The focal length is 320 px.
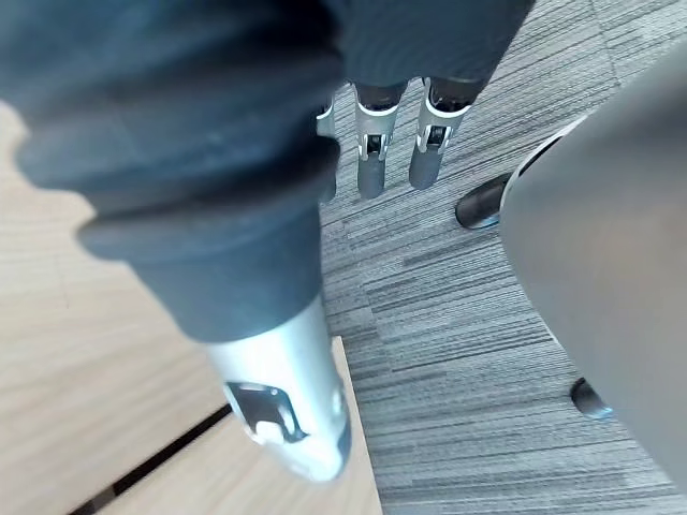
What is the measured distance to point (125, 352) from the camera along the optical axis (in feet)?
0.971

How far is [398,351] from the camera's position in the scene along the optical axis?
2.039ft

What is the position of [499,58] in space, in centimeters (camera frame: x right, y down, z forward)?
(4.5, -5.8, 8.8)

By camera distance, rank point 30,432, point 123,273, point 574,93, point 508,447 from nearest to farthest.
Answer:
point 30,432 < point 123,273 < point 574,93 < point 508,447

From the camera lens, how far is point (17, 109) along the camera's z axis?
3.9 centimetres

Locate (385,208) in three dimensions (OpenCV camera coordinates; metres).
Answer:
(0.096, -0.116, 0.601)

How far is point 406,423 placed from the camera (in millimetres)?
631

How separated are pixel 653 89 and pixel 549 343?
20.13 inches

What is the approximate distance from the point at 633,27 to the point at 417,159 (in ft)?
1.815

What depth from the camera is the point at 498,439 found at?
57.4 cm

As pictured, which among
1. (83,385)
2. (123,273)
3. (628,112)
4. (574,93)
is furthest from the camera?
(574,93)

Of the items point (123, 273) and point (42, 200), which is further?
point (123, 273)

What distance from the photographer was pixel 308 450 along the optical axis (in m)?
0.061

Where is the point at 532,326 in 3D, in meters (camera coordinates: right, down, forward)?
(0.328, 0.092, 0.536)

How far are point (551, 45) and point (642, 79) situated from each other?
0.495 meters

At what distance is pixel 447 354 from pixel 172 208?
616 millimetres

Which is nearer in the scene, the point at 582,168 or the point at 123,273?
the point at 582,168

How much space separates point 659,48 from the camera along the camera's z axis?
43.7 centimetres

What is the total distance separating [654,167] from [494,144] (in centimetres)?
47.0

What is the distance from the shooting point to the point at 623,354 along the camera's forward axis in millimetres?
132

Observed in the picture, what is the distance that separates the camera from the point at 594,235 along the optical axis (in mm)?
137

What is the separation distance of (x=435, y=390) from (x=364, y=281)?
240mm

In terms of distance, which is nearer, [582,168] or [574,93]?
[582,168]
